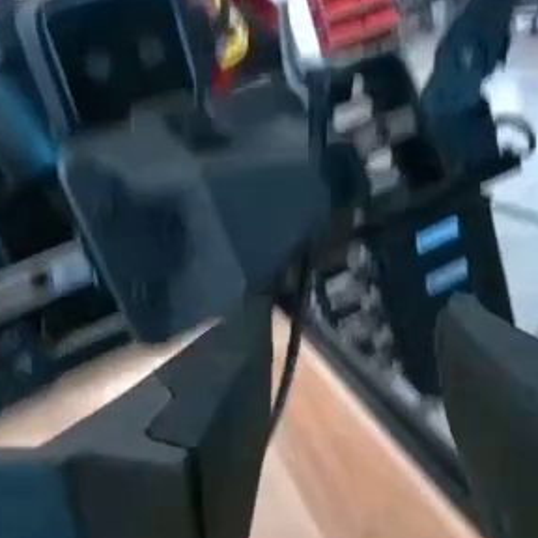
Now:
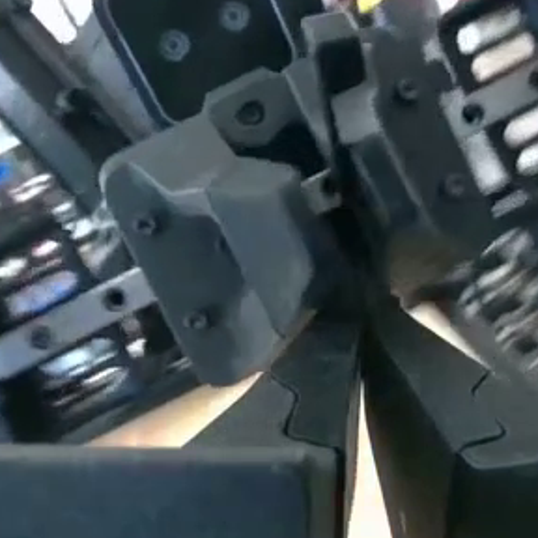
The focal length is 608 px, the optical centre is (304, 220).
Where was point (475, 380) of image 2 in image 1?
on the gripper
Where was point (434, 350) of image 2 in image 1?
on the gripper
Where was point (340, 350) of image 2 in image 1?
on the gripper
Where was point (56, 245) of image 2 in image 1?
moved
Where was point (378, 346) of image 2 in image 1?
on the gripper
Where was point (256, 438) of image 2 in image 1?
on the gripper
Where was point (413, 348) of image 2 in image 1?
on the gripper
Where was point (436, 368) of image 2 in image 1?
on the gripper
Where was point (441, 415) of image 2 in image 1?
on the gripper
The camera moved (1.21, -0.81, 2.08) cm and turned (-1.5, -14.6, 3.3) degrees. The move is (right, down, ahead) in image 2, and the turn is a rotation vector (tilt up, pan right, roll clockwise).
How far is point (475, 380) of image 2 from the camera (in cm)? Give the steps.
Same point in image 1: it moves with the camera, so can't triangulate
Depth ~ 7.2 cm
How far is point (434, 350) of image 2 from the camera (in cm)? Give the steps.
Same point in image 1: it moves with the camera, so can't triangulate
Depth ~ 8.1 cm
